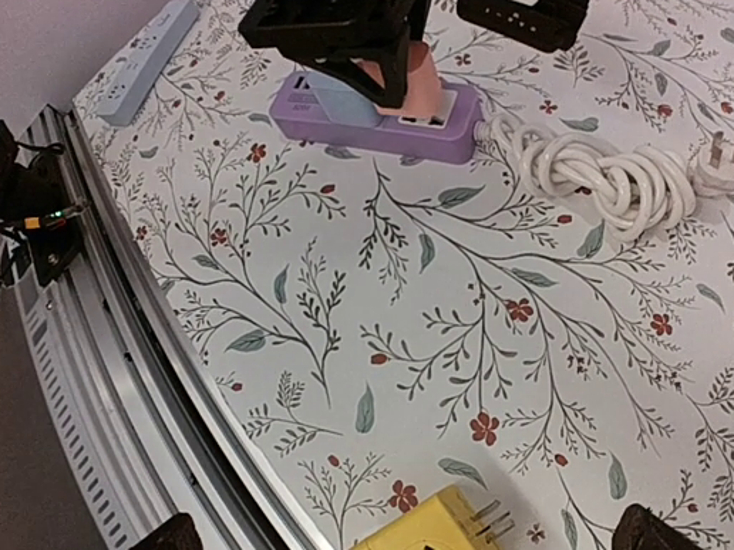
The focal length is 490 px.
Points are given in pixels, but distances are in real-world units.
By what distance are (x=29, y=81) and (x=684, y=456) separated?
822mm

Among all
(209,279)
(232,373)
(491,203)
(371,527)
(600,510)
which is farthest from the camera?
(209,279)

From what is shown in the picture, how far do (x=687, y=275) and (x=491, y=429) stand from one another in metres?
0.155

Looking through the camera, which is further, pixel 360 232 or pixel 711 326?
pixel 360 232

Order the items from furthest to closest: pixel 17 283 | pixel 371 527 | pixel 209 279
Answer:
pixel 17 283
pixel 209 279
pixel 371 527

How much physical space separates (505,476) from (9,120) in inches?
29.69

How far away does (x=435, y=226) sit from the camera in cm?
31.7

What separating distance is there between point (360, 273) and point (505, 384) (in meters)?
0.119

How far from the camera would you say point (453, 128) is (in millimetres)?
303

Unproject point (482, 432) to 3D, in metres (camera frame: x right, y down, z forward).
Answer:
(0.066, 0.091, 0.264)

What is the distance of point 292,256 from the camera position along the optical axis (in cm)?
34.4

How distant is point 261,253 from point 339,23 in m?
0.206

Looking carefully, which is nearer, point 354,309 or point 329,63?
point 329,63

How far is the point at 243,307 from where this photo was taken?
1.129 ft

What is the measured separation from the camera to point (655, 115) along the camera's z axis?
0.957 feet

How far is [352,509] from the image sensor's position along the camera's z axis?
0.272 meters

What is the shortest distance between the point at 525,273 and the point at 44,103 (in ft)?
2.252

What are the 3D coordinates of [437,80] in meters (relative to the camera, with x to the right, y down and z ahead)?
(0.040, -0.116, 0.270)

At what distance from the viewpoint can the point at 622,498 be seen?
0.225m

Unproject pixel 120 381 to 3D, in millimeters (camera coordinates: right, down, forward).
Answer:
(-206, 86, 362)

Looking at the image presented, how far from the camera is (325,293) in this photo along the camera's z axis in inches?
12.85

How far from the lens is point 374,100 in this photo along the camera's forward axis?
267mm

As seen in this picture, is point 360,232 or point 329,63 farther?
point 360,232
